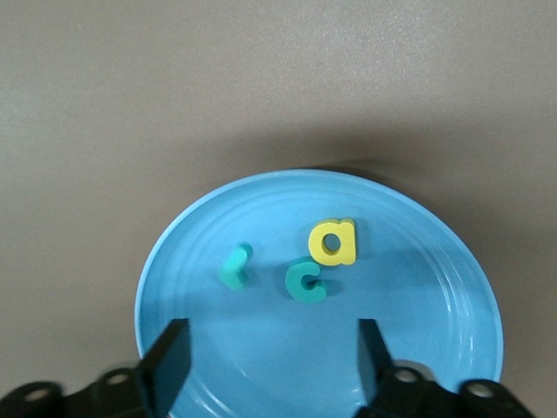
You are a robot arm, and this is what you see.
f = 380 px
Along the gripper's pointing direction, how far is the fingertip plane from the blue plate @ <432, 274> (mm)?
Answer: 38 millimeters
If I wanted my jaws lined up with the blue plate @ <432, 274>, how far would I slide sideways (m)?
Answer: right: 0.081 meters
